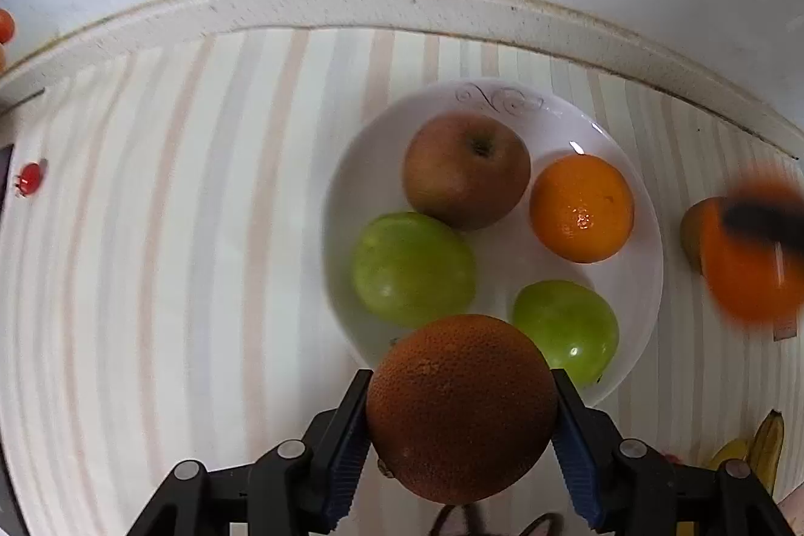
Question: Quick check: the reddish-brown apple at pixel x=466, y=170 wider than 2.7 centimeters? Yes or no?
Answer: yes

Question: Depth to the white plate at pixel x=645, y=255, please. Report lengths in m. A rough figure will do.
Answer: I'd estimate 0.22 meters.

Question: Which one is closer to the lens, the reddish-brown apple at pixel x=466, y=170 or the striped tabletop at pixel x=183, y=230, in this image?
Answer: The reddish-brown apple, it seems.

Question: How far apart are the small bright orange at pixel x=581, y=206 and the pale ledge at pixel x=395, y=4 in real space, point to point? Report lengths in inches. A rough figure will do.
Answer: I'd say 8 inches.

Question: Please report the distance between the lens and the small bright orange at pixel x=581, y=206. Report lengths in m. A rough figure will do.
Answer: Maybe 0.19 meters.

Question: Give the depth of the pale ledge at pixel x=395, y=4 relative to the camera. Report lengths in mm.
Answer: Around 210 millimeters.

